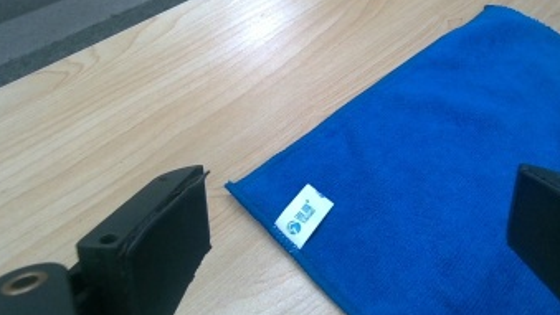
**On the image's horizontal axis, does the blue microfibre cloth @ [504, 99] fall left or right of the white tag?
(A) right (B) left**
A

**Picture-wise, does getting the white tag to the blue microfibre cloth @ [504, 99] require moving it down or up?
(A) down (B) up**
B

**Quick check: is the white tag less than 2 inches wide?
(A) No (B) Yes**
B

